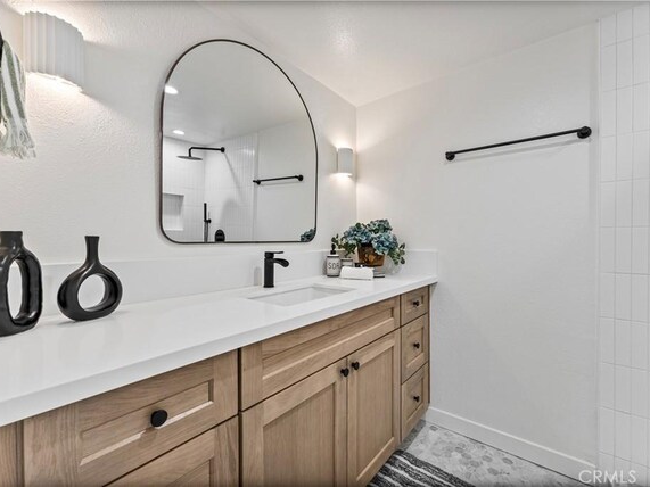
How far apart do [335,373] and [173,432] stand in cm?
57

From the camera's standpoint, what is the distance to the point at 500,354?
168cm

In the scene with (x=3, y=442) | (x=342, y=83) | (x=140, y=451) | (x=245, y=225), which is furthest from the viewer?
(x=342, y=83)

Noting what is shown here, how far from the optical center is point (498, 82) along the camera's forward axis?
1.71m

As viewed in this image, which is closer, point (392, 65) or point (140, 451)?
point (140, 451)

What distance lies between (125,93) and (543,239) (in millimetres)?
1951

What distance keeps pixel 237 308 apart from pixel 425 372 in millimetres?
1342

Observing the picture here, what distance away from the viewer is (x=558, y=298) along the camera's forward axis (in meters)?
1.52

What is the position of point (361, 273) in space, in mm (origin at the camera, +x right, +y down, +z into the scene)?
(209, 172, 1768)

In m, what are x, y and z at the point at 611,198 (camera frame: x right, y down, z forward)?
(1.29, -0.20, 1.37)

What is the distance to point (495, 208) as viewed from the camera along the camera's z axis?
67.0 inches

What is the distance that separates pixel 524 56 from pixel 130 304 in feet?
7.17

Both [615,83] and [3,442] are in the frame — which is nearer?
[3,442]

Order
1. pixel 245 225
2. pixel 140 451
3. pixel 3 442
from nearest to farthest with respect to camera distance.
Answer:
1. pixel 3 442
2. pixel 140 451
3. pixel 245 225

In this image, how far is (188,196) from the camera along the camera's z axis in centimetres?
133

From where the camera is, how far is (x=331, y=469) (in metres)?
1.11

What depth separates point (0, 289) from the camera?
2.42 ft

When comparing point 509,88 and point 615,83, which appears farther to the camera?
point 509,88

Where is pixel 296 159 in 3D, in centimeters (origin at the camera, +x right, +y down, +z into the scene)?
(-17, -49, 184)

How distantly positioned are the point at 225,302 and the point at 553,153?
5.54 ft

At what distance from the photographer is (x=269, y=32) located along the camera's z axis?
1538 millimetres

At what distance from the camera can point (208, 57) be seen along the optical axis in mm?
1399

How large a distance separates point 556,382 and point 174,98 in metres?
2.19
